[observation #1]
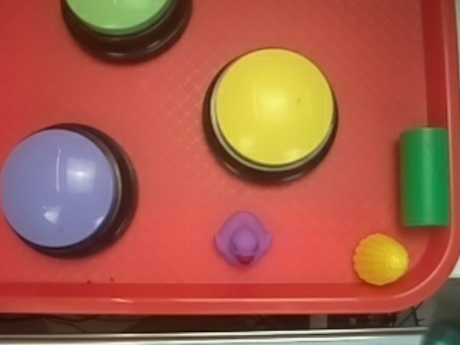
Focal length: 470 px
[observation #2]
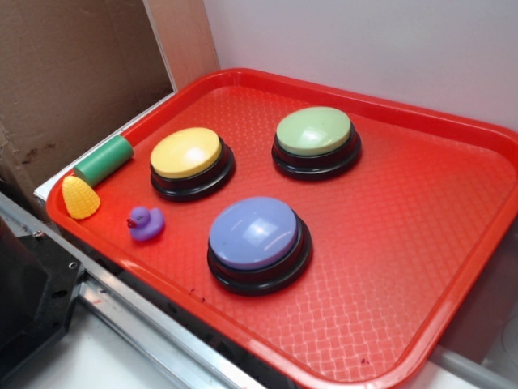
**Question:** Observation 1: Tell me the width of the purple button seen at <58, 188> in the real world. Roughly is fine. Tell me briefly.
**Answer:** 3 inches, roughly.

